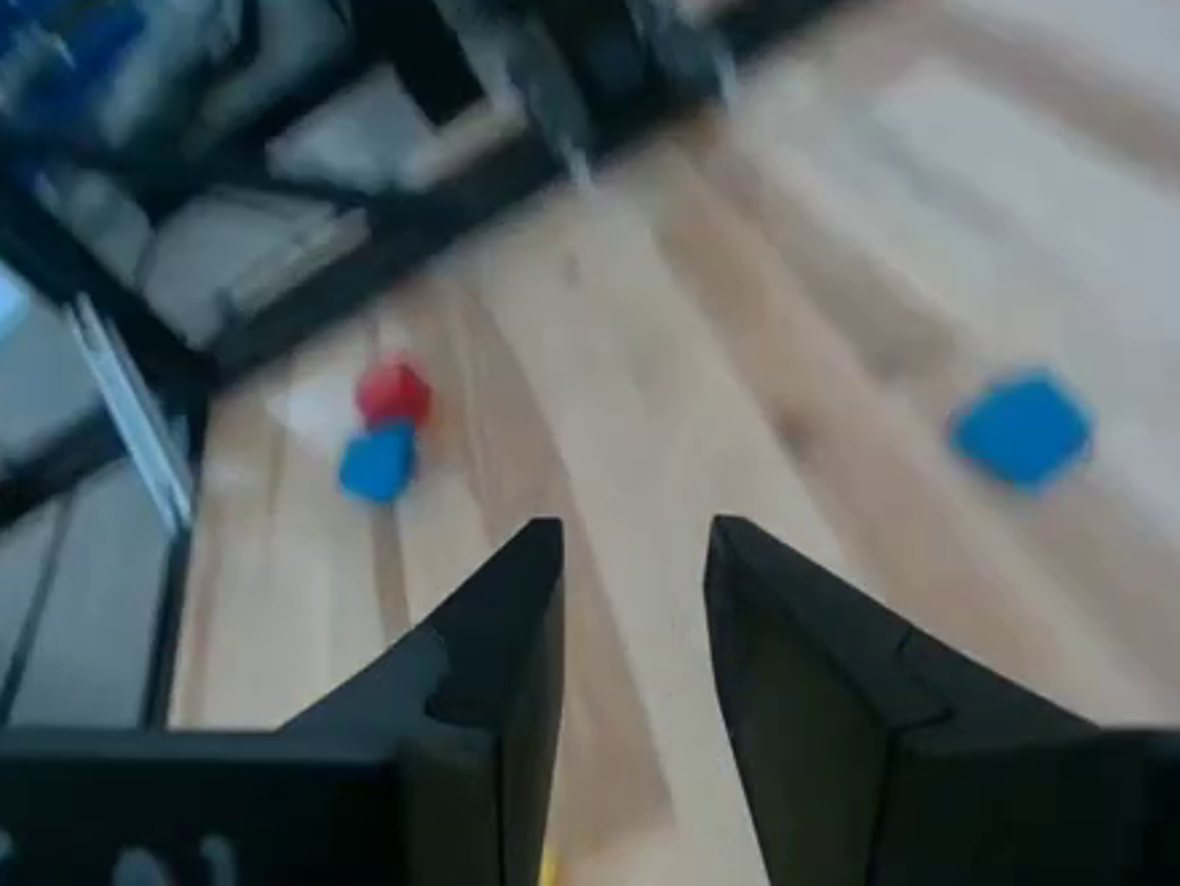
- the red block at (391, 394) depth estimate: 46.8cm.
- the blue block at (1020, 429) depth (from camera): 28.9cm.
- object width the blue block at (1020, 429): 3.5cm.
